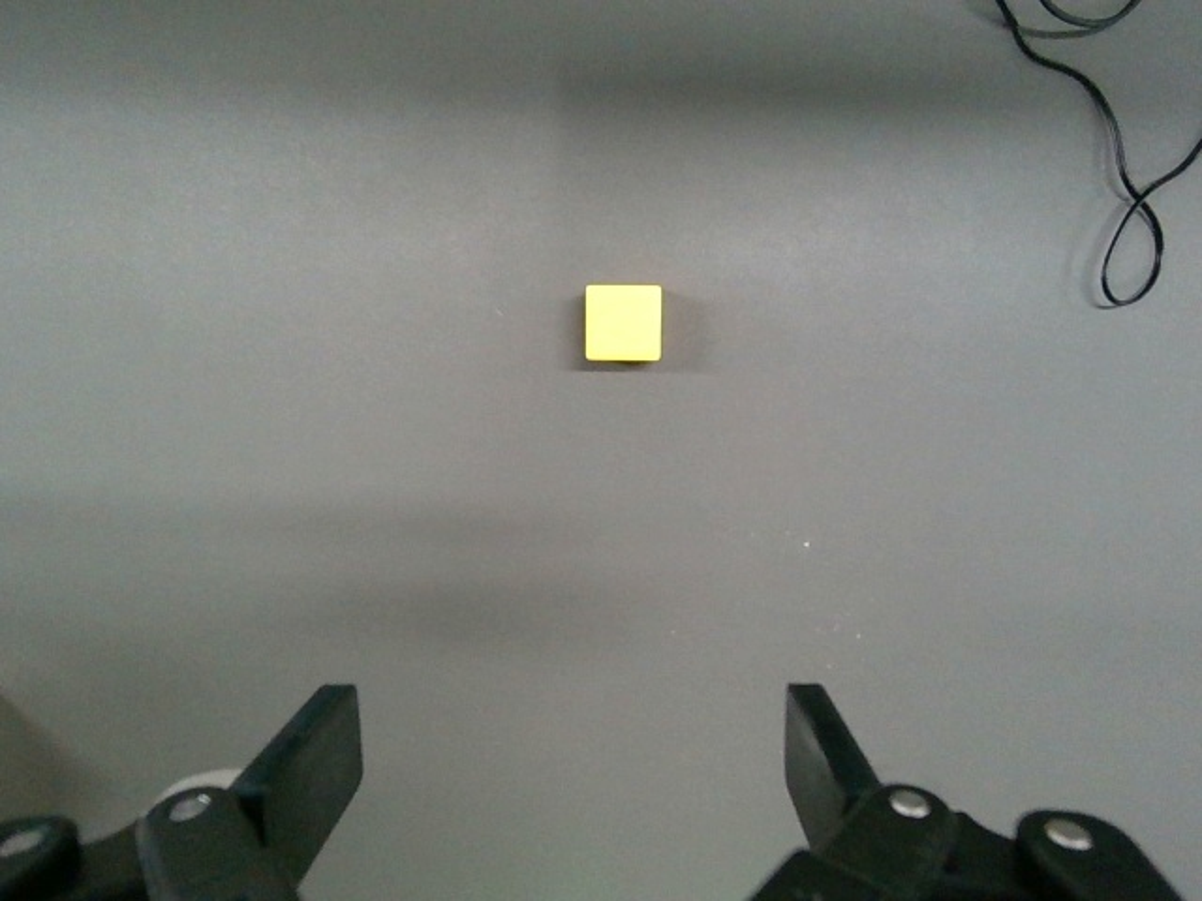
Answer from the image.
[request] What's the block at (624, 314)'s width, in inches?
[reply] About 1.9in, judging by the image.
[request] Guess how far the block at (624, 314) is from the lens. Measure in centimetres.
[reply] I'd say 47.8cm.
